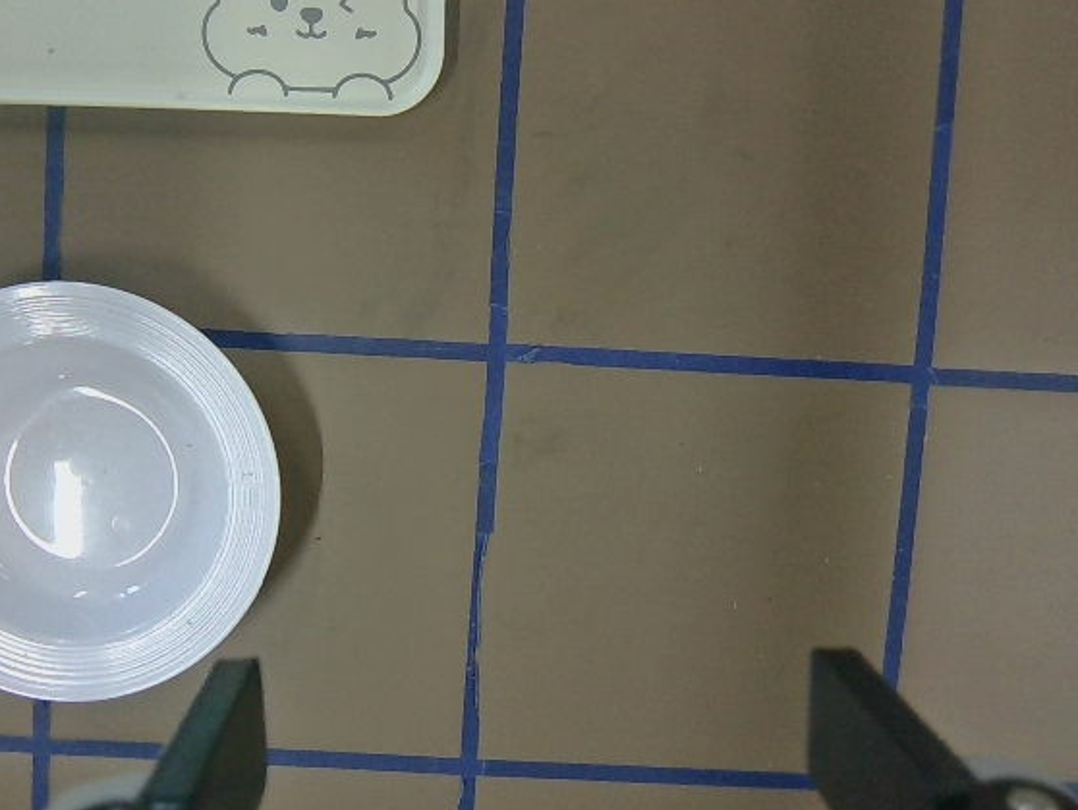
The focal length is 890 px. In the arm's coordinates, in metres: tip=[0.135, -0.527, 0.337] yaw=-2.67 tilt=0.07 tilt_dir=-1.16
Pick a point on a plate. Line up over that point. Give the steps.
Plate: pixel (64, 491)
Spot straight below the gripper: (486, 441)
Error right in the image ≈ -0.234 m
Error up in the image ≈ -0.023 m
Image right, in the arm's axes = (cos(yaw), sin(yaw)) = (cos(-2.67), sin(-2.67)) = (-0.891, -0.454)
Image up, in the arm's axes = (-sin(yaw), cos(yaw)) = (0.454, -0.891)
Move = error right · image right + error up · image up = -0.234 · (-0.891, -0.454) + (-0.023) · (0.454, -0.891) = (0.198, 0.127) m
Goal = tip + move = (0.135, -0.527) + (0.198, 0.127) = (0.333, -0.400) m
Length of the move = √(0.198² + 0.127²) = 0.235 m
Lined up before moving (within 0.02 m)? 0.235 ≥ 0.02, so no
